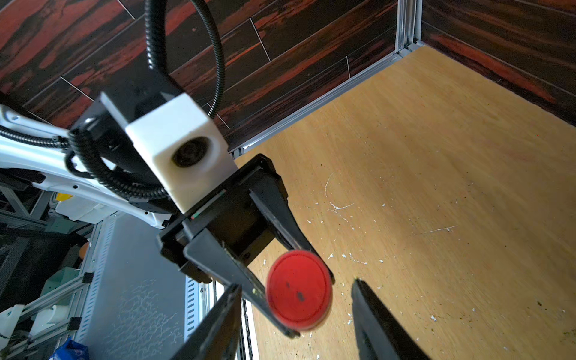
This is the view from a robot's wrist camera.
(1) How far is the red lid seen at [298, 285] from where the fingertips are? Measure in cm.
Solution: 0.6 centimetres.
